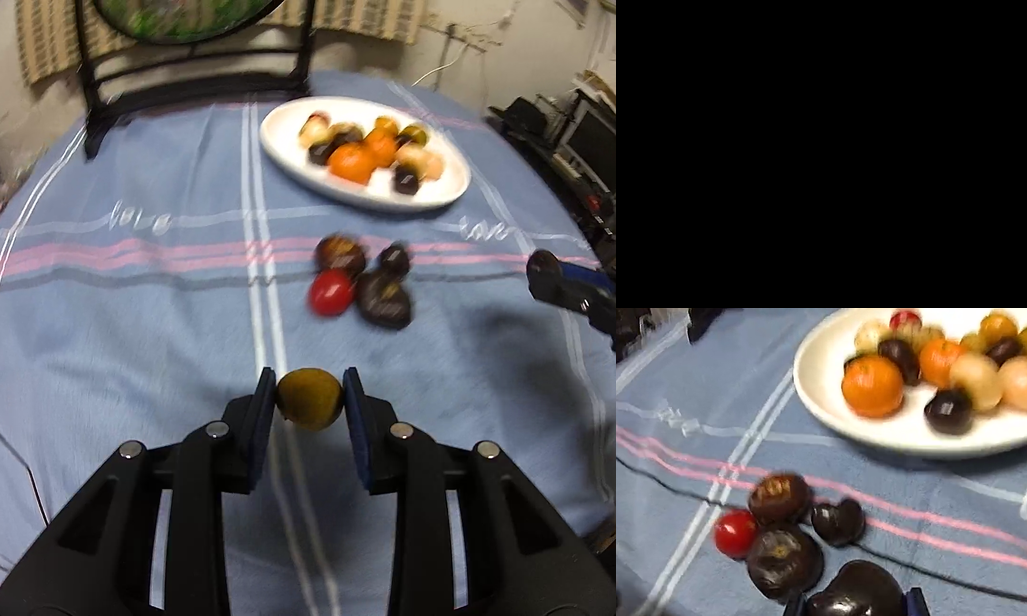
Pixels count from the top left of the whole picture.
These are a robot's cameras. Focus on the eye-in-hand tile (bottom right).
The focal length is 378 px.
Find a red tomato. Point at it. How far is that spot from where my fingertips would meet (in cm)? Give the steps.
Where the fingertips would meet: at (861, 608), depth ≈ 12.9 cm
Red tomato: at (735, 532), depth ≈ 22.9 cm
Ahead = object depth - fingertip depth = 22.9 - 12.9 = 10.0 cm
Right of the fingertips ≈ -7.9 cm
Down from the fingertips ≈ -1.9 cm
Distance = sqrt(ahead^2 + right^2 + down^2) = sqrt(10.0^2 + (-7.9)^2 + (-1.9)^2) = 12.9 cm
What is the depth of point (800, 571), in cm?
20.9
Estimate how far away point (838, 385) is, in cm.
31.8
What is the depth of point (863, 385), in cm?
26.2
